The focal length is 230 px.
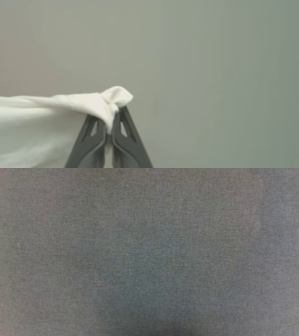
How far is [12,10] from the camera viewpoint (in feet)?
0.672

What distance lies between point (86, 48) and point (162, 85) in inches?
3.14

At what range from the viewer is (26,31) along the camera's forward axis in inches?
7.72

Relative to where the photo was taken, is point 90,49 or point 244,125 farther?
point 244,125

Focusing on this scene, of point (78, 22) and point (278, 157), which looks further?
point (278, 157)

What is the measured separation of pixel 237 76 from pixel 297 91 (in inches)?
2.58

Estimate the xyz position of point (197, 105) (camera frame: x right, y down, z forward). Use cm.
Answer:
(4.3, 2.0, 22.9)

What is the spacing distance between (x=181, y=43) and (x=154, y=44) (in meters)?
0.026

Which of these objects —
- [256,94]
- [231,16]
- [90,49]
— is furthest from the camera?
[231,16]

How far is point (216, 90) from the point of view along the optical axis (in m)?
0.227

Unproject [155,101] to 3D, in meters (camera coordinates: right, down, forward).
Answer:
(0.005, 0.017, 0.225)

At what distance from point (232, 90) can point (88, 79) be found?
0.134 meters

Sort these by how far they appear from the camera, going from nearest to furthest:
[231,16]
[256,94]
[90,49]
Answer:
[90,49] → [256,94] → [231,16]

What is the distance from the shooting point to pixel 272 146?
25.0 centimetres

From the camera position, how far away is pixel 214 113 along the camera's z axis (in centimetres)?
23.3

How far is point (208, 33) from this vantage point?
252 millimetres

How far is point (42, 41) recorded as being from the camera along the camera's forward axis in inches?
7.85

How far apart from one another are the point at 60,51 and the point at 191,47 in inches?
4.94

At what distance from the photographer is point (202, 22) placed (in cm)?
26.5

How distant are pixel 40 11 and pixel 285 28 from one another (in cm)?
26.9

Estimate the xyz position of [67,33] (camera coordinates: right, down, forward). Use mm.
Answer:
(-77, -48, 206)

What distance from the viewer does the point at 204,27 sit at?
259 millimetres

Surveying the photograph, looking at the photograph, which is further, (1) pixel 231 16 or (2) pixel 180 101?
(1) pixel 231 16
